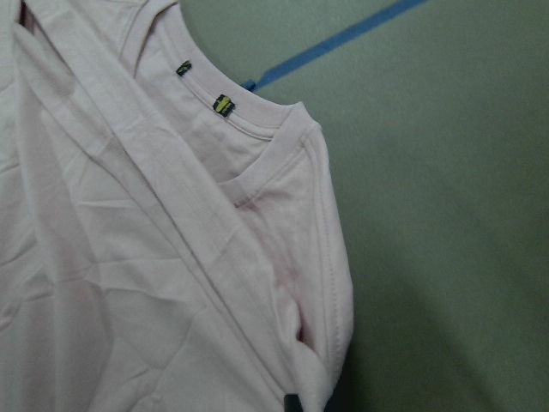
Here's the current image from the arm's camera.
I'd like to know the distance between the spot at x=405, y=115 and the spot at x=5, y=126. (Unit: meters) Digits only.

0.304

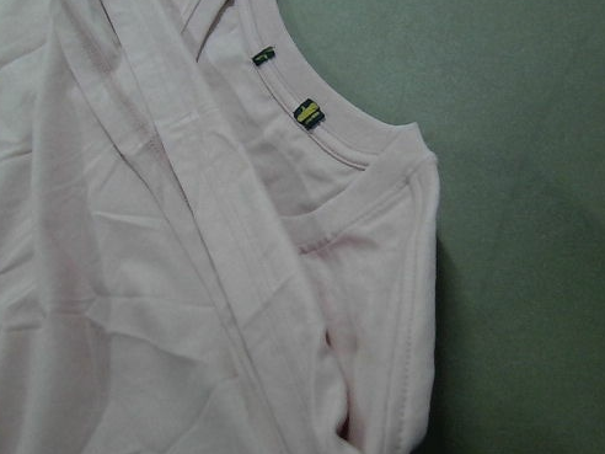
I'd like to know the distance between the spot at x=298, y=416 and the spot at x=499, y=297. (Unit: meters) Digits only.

0.099

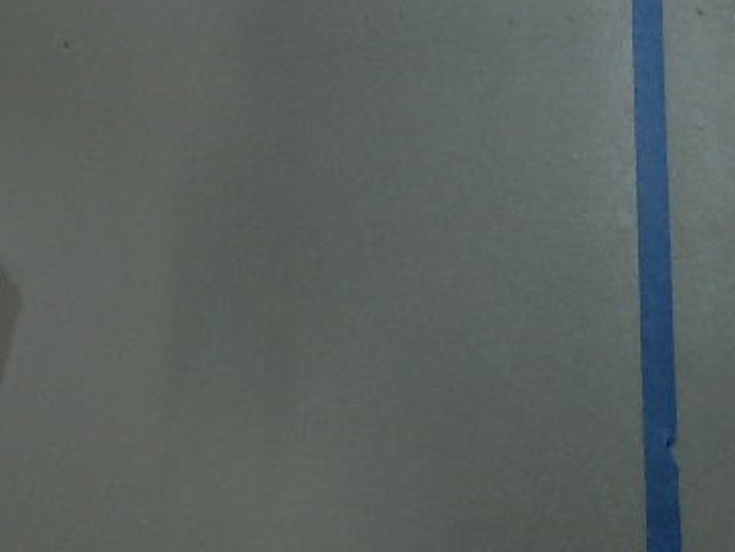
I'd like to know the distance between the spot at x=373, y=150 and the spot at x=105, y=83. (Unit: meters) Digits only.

0.107

